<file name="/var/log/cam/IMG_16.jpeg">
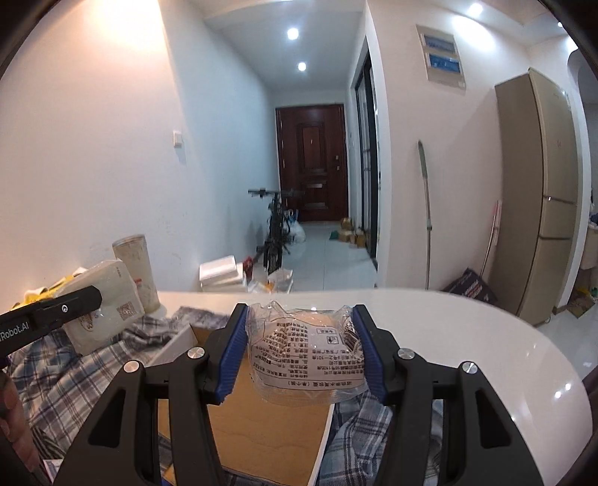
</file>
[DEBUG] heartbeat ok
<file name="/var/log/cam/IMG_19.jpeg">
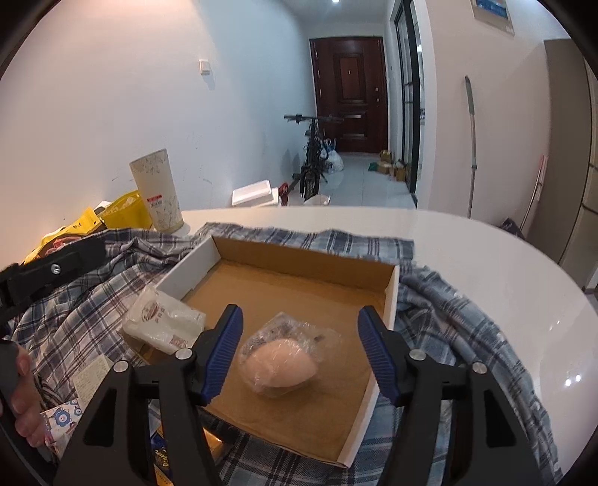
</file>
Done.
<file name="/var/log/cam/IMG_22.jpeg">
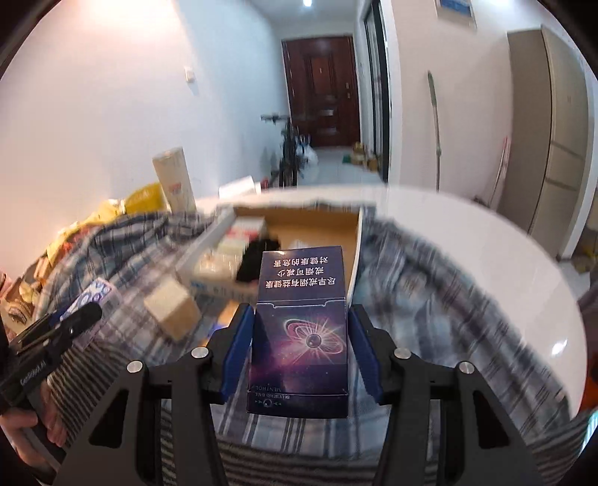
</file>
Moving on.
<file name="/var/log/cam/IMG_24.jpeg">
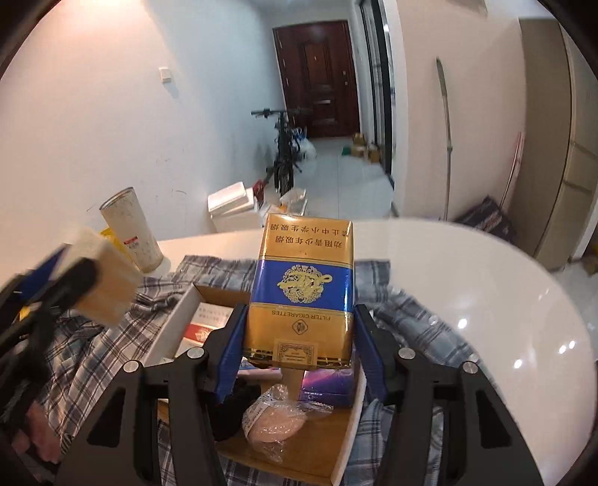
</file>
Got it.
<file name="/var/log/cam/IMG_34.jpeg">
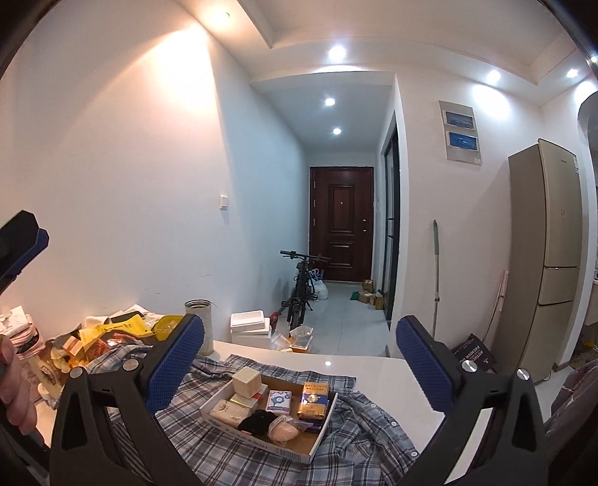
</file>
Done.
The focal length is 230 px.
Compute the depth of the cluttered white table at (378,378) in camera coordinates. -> 52 cm
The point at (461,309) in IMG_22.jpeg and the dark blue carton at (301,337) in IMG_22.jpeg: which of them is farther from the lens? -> the point at (461,309) in IMG_22.jpeg
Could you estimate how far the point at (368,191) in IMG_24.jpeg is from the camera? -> 204 cm
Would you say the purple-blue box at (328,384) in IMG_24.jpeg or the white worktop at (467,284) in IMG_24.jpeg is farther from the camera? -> the white worktop
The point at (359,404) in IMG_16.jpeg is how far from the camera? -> 21 cm
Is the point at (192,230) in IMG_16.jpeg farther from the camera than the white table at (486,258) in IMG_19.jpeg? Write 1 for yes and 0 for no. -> 1
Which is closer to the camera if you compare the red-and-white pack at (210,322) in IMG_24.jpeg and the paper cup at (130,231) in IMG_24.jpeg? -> the red-and-white pack
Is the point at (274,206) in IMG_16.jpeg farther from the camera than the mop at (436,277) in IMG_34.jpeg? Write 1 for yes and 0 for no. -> 1
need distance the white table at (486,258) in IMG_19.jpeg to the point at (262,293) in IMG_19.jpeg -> 33 cm
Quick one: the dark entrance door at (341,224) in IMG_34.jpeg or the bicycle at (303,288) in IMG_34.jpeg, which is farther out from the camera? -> the dark entrance door
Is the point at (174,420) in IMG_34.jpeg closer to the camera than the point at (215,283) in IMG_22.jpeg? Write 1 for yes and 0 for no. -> 0
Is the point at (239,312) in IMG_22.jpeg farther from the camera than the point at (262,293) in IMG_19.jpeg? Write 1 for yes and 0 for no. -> 0
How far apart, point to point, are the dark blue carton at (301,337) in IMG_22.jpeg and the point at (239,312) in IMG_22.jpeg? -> 3 cm
